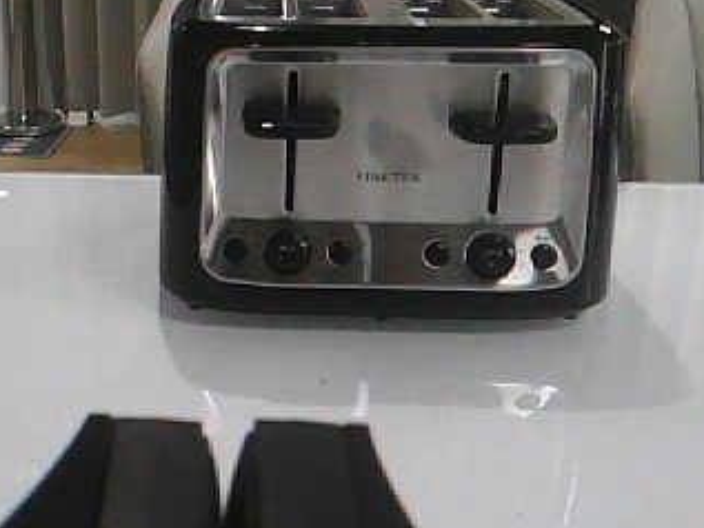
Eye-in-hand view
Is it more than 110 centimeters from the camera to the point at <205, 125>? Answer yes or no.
No.
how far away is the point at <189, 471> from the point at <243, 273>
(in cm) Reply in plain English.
They're about 52 centimeters apart.
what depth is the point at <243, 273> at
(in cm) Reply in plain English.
63 centimeters, roughly.
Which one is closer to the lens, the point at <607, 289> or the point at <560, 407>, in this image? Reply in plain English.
Closer: the point at <560, 407>
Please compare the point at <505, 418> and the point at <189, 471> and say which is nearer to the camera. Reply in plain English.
The nearer one is the point at <189, 471>.
